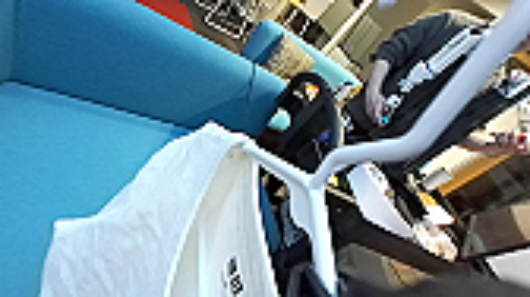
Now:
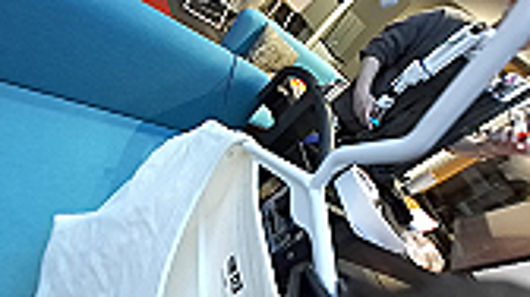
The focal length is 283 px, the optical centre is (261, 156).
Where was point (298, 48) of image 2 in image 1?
[313, 55]
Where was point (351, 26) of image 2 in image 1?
[367, 31]
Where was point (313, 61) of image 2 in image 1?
[329, 66]
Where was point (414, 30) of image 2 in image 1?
[421, 32]
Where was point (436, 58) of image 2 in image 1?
[440, 58]
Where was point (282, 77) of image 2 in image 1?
[297, 82]
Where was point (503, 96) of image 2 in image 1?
[507, 93]
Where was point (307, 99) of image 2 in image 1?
[319, 101]
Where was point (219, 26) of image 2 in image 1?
[238, 37]
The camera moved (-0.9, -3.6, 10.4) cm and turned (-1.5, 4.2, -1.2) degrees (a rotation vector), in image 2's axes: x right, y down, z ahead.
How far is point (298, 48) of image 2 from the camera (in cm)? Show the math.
Match in image 1: (313, 55)
Lens distortion: small
With the camera's turn undone = (313, 55) rotated by (1.5, -4.2, 1.2) degrees = (294, 49)
Shift in x = 294 - 298 = -4 px, too small to triangulate
Estimated depth ≈ 201.4 cm
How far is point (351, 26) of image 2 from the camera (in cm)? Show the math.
Match in image 1: (367, 31)
Lens distortion: small
With the camera's turn undone = (367, 31) rotated by (1.5, -4.2, 1.2) degrees = (348, 27)
Shift in x = 348 - 351 = -3 px, too small to triangulate
Estimated depth ≈ 447.9 cm
